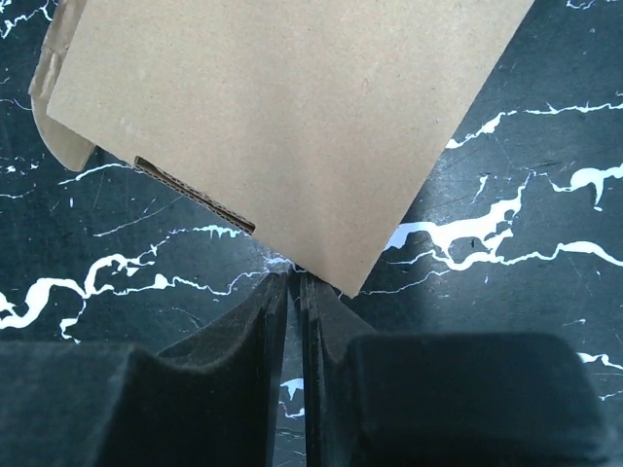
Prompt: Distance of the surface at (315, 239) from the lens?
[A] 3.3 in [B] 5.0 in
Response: [B] 5.0 in

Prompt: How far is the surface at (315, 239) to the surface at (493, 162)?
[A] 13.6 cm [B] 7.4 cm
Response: [B] 7.4 cm

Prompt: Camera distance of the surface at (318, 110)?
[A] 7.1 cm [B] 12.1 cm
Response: [B] 12.1 cm

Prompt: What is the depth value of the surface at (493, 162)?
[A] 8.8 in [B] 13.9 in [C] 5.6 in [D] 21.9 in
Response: [C] 5.6 in

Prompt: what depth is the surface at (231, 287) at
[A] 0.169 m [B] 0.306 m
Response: [A] 0.169 m

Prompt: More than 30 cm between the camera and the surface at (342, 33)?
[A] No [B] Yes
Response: [A] No

